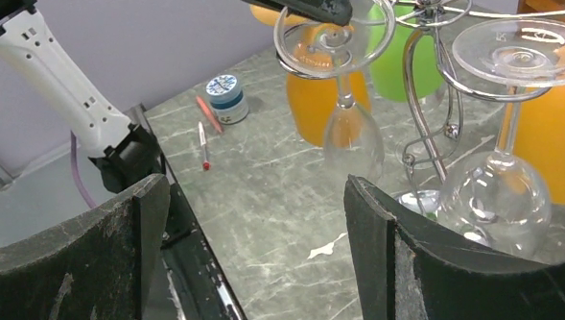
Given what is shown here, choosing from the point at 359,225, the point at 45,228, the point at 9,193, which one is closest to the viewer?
the point at 359,225

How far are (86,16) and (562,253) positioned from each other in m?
0.800

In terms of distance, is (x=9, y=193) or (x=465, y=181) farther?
(x=9, y=193)

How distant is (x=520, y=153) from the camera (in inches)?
12.82

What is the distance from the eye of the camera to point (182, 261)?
0.586 meters

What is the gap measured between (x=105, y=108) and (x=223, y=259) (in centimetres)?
25.8

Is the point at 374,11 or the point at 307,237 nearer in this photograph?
the point at 374,11

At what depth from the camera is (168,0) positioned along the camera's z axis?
2.568ft

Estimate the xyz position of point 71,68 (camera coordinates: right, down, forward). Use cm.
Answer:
(-26.3, -11.3, 50.3)

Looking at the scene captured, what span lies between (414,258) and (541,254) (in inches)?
19.34

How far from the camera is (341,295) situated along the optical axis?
19.86 inches

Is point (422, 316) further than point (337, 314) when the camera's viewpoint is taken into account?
No

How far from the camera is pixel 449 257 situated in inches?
2.93

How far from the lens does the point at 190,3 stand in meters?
0.807

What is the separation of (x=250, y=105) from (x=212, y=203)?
0.231m

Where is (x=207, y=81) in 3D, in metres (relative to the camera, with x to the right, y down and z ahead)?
(-0.164, -0.172, 0.895)

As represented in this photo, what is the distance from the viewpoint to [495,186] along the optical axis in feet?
0.883

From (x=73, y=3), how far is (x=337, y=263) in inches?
24.35

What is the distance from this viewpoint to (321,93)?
367mm

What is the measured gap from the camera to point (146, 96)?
874 mm

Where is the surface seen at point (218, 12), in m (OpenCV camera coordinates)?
(-0.134, -0.308, 0.844)

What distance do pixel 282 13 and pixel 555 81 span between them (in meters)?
0.147

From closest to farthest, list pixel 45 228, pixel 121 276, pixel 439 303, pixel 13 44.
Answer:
1. pixel 439 303
2. pixel 121 276
3. pixel 13 44
4. pixel 45 228
